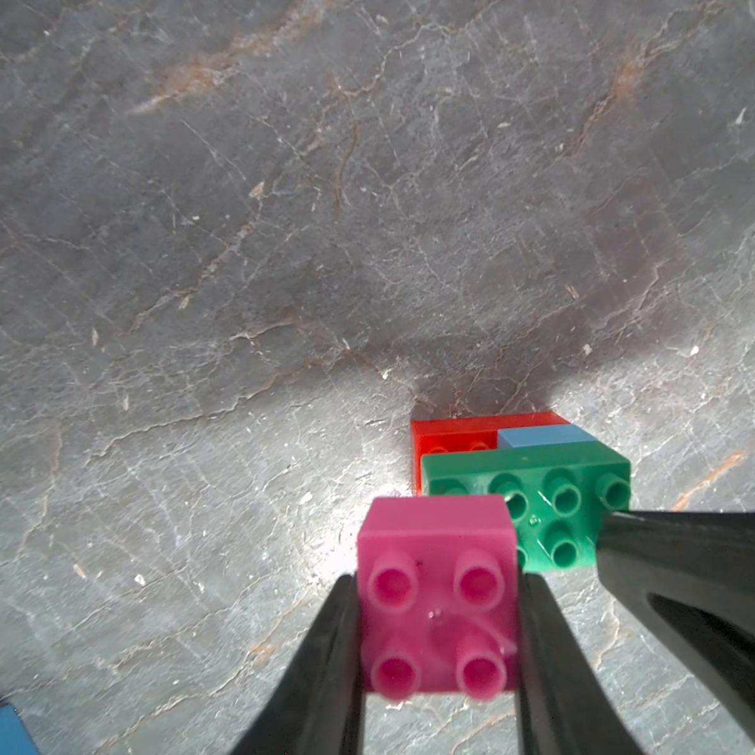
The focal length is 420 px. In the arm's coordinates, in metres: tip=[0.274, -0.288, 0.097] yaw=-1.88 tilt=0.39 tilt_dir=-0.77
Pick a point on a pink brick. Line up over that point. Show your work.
Pink brick: pixel (436, 556)
Spot straight below the gripper: (434, 606)
Gap right in the picture: about -0.002 m
Gap up in the picture: about 0.018 m
Picture right, in the arm's axes = (cos(yaw), sin(yaw)) = (cos(-1.88), sin(-1.88)) = (-0.304, -0.953)
Picture up, in the arm's axes = (-sin(yaw), cos(yaw)) = (0.953, -0.304)
Move = gap right * picture right + gap up * picture up = -0.002 * (-0.304, -0.953) + 0.018 * (0.953, -0.304) = (0.018, -0.004) m
Goal = tip + move = (0.274, -0.288) + (0.018, -0.004) = (0.292, -0.292) m
Distance to move = sqrt(0.018^2 + (-0.004)^2) = 0.018 m
Lined up to begin with (within 0.02 m)? 0.018 < 0.02, so yes
